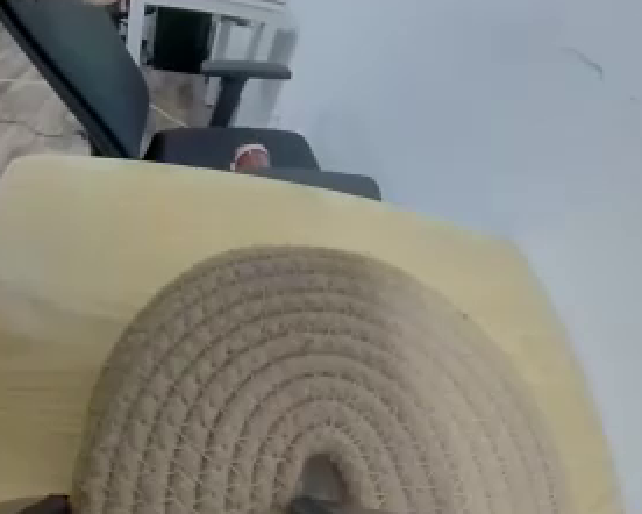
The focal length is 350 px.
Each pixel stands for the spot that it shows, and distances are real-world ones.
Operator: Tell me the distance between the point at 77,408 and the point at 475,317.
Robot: 34.0 centimeters
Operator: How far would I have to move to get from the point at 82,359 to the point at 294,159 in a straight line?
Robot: 80.4 centimeters
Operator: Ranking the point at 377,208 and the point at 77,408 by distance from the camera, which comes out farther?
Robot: The point at 377,208
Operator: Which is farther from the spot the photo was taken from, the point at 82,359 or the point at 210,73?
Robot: The point at 210,73
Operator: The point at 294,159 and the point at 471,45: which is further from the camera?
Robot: The point at 294,159
